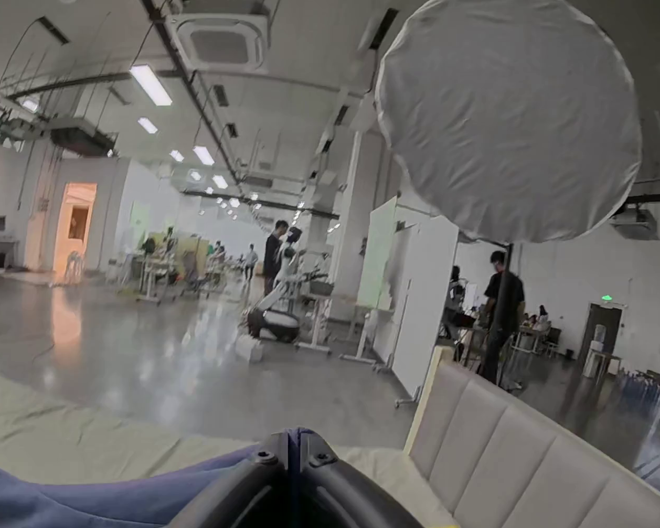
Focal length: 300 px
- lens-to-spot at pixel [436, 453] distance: 0.72m
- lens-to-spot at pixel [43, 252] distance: 4.90m
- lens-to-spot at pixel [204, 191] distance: 7.35m
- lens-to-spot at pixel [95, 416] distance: 0.64m
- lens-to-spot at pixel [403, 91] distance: 0.83m
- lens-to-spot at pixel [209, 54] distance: 2.69m
